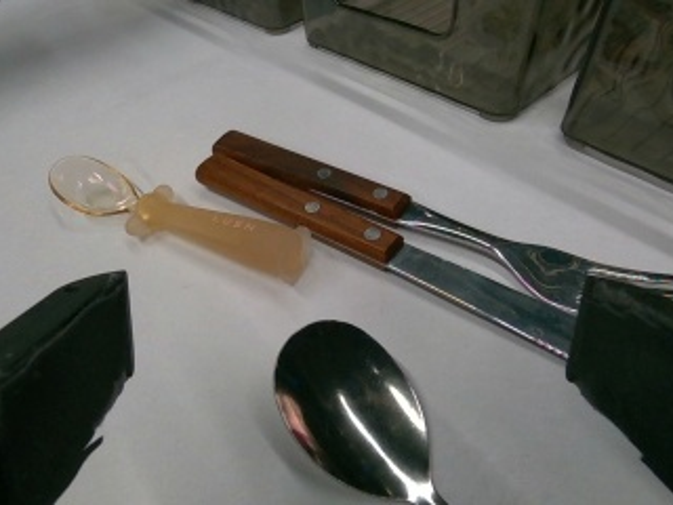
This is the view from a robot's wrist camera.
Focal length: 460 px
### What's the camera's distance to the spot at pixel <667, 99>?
~165 mm

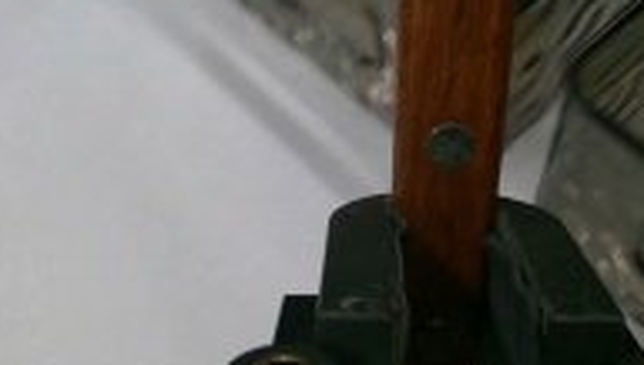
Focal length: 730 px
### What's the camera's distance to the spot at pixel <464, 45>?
~75 mm

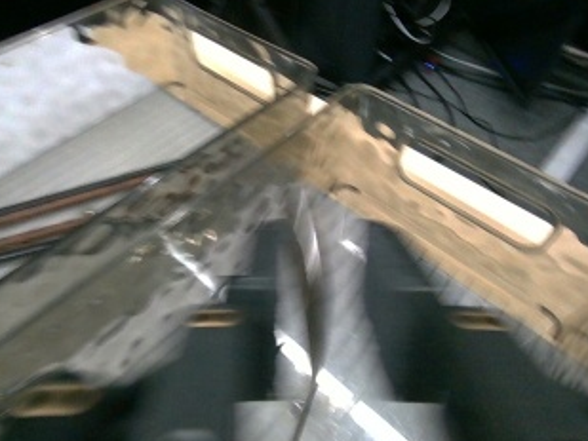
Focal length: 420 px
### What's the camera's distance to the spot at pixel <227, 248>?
~229 mm

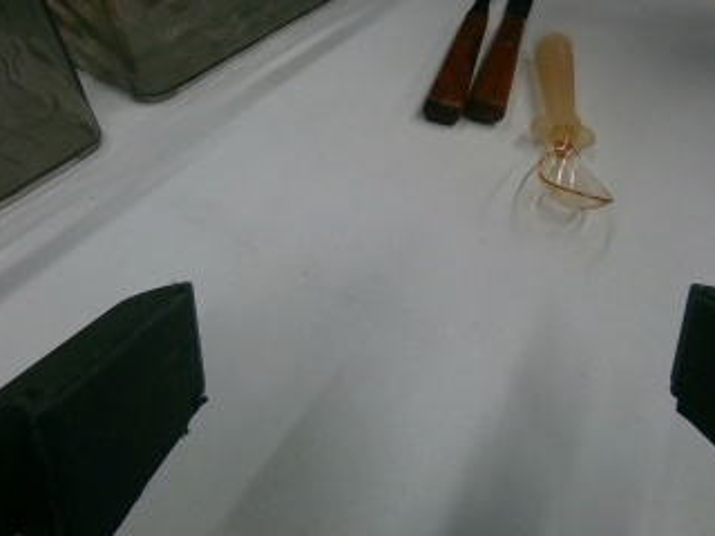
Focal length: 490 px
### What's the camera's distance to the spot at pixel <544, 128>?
~199 mm

